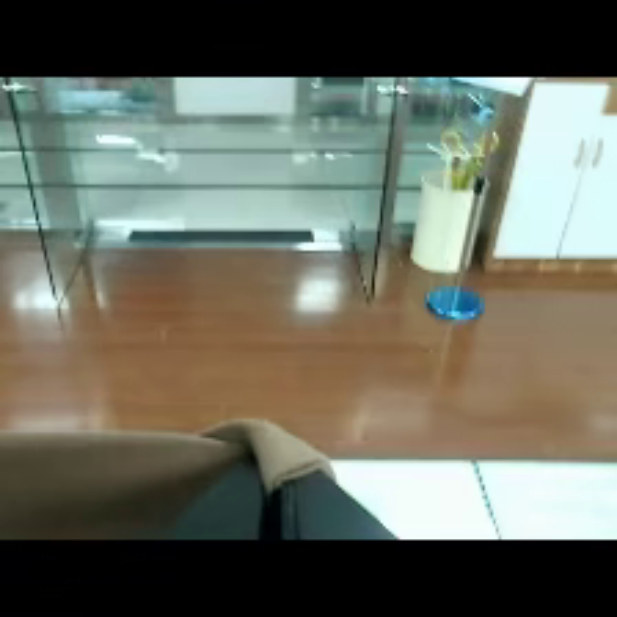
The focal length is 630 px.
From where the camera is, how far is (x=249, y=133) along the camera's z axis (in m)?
1.52

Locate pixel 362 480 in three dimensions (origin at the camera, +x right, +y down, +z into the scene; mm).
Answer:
(139, 203, 928)

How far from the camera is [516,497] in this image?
917 millimetres

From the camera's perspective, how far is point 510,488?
92.8 centimetres

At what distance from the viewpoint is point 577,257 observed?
158.3 cm

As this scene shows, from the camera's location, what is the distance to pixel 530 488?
92.9cm

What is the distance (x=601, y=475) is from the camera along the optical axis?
955mm

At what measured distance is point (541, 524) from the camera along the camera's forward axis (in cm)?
87.8

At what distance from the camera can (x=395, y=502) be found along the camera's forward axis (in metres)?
0.90

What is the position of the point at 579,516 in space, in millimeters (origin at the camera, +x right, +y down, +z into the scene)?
(439, 245, 892)

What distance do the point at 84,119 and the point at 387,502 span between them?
114.1cm

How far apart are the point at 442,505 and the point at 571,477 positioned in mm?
216

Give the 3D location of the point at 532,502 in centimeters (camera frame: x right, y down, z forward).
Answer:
(38.0, 23.0, 90.8)

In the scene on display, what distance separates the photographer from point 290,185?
1.59 m
